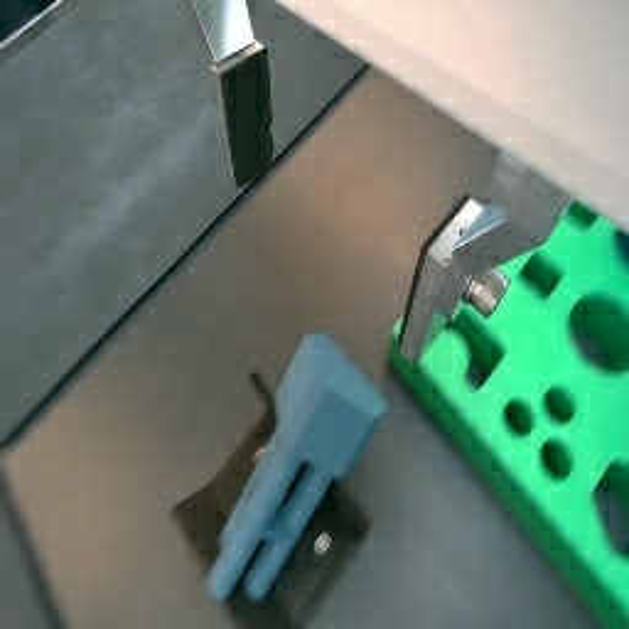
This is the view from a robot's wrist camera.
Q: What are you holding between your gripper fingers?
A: Nothing
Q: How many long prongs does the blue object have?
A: The blue object has two long prongs.
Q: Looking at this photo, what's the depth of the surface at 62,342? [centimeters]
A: That's 39 centimetres.
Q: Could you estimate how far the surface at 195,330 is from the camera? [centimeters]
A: It's about 40 centimetres away.
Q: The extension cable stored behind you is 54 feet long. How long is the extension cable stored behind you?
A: The extension cable is 54 feet long.
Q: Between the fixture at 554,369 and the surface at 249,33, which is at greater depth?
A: The fixture at 554,369, by depth.
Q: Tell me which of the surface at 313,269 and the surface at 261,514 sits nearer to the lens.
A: The surface at 261,514 is closer to the camera.
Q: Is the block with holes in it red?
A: No, it's green.
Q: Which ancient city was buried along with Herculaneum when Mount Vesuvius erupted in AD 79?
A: Pompeii
